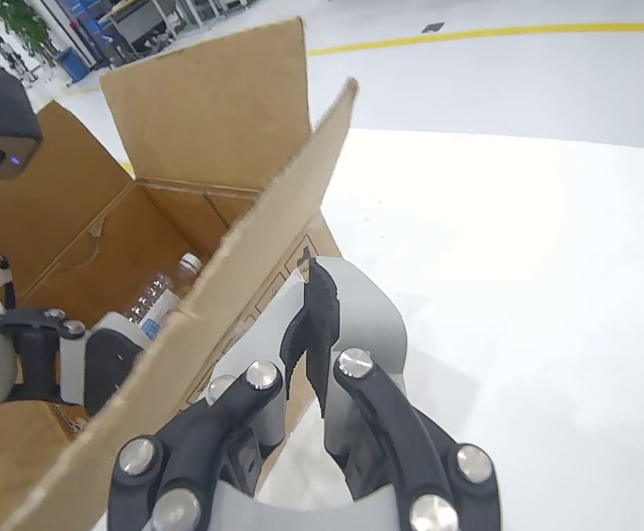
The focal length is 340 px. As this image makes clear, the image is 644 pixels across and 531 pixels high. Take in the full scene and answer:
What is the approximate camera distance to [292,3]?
360.0 centimetres

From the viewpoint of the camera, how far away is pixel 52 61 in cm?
491.9

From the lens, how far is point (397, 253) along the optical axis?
418 mm

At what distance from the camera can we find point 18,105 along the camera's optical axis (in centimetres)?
12.5

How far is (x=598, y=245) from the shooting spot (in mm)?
335

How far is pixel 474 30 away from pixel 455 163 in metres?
2.032

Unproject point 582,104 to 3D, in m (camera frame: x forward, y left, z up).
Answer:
(1.336, -1.020, 0.632)

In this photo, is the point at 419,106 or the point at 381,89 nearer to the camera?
the point at 419,106

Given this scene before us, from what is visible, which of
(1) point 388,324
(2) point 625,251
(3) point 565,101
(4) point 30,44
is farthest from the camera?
(4) point 30,44

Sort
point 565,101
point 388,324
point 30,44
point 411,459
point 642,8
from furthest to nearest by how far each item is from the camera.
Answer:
point 30,44 > point 642,8 > point 565,101 > point 388,324 > point 411,459

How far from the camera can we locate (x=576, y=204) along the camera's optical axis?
370 mm

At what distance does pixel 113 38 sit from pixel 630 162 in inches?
231.41

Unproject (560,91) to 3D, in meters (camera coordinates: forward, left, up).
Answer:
(1.428, -0.992, 0.728)

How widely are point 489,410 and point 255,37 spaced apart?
1.131ft

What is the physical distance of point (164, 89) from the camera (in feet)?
1.071

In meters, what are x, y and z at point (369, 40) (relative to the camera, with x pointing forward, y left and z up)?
(2.354, -0.308, 1.512)

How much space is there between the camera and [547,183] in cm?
40.0

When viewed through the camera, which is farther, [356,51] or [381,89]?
[356,51]

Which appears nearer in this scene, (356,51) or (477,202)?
(477,202)

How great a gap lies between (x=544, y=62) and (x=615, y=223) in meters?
1.684

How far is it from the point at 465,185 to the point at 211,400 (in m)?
0.439

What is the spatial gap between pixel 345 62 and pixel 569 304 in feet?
7.868

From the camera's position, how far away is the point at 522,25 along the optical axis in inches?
71.93
